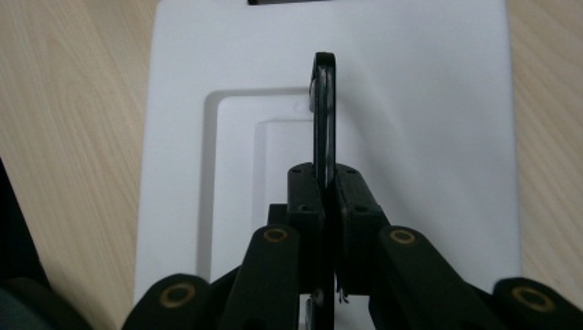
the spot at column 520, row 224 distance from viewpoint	169 mm
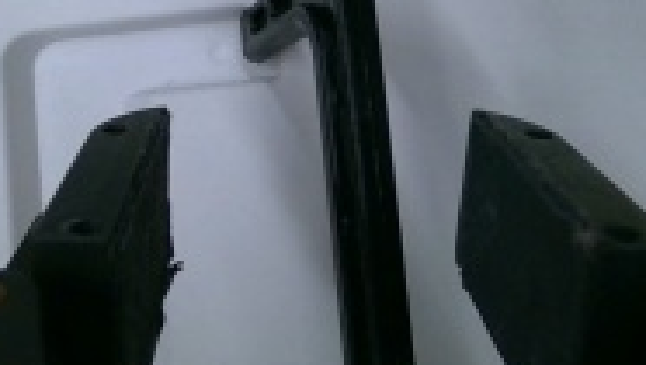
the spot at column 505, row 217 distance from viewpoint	92 mm
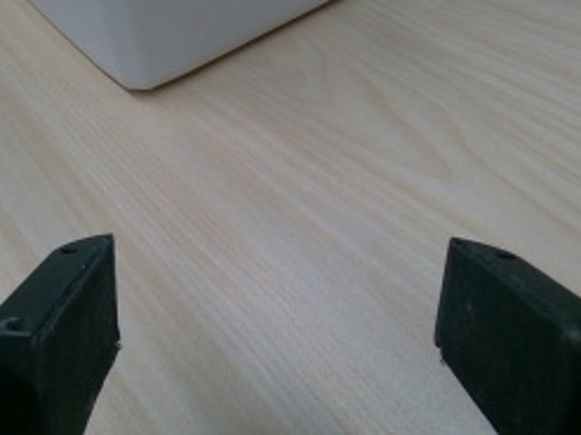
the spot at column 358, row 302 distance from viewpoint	160 mm
